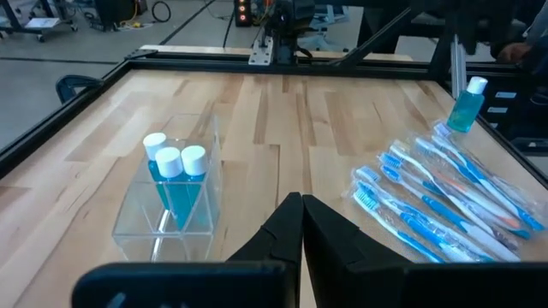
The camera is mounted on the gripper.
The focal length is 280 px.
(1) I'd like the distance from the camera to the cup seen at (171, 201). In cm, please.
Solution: approximately 27.1 cm
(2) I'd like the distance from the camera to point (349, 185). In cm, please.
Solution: approximately 36.7 cm
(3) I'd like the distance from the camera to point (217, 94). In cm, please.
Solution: approximately 56.6 cm
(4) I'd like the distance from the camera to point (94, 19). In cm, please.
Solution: approximately 388.3 cm
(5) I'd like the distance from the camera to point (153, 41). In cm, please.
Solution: approximately 348.5 cm
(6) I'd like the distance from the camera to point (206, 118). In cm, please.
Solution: approximately 49.1 cm
